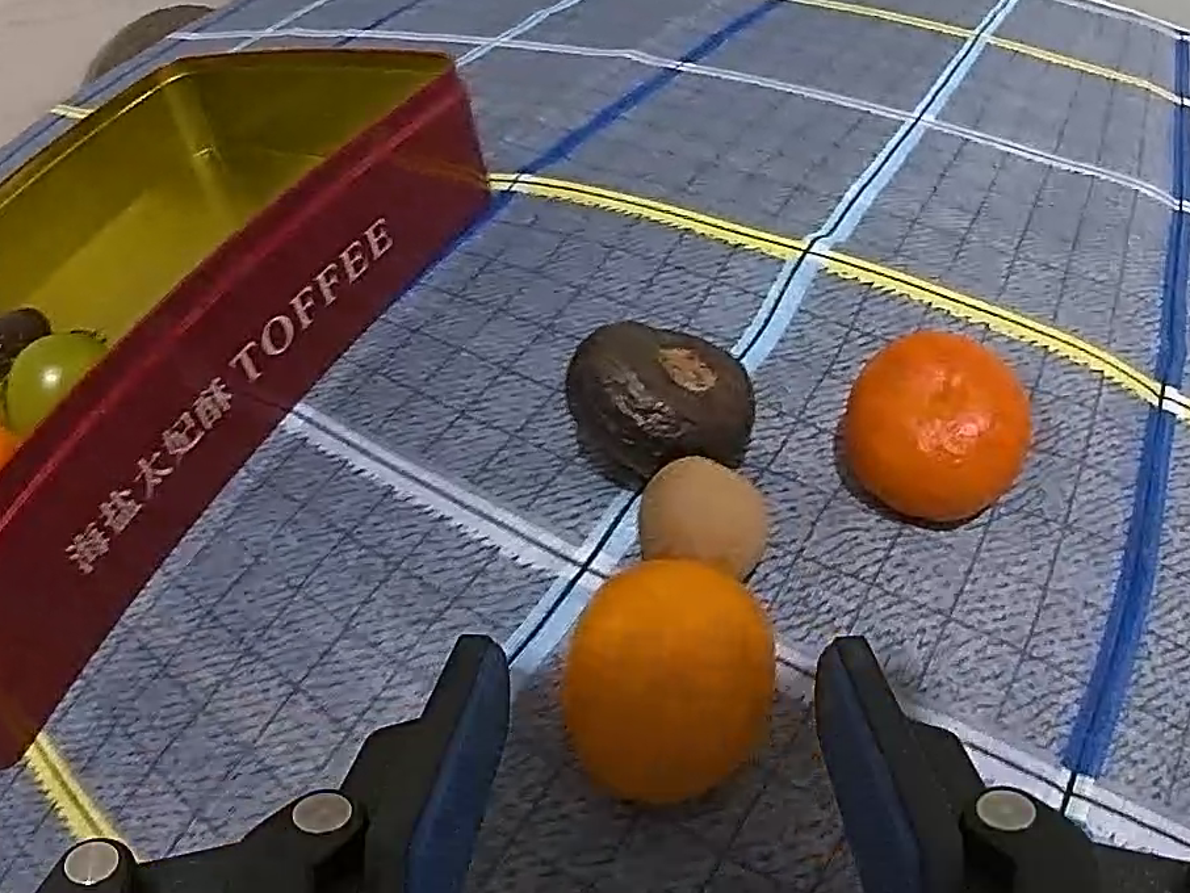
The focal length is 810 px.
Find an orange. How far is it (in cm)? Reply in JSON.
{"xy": [667, 673], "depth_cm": 11.3}
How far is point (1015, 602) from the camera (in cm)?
14.5
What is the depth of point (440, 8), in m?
0.400
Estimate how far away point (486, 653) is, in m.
0.105
